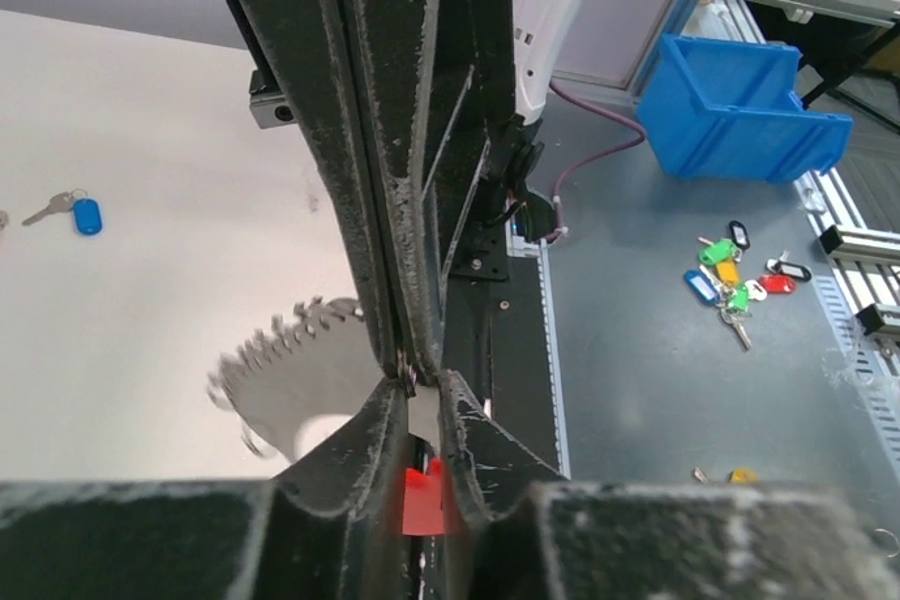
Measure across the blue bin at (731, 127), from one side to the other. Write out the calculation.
True size: about 18.3 cm
Edges: (739, 178), (752, 44)
Size in the image = sqrt((752 - 739)^2 + (178 - 44)^2) = 135 px
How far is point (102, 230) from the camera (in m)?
0.552
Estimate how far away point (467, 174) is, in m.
0.161
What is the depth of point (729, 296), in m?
0.626
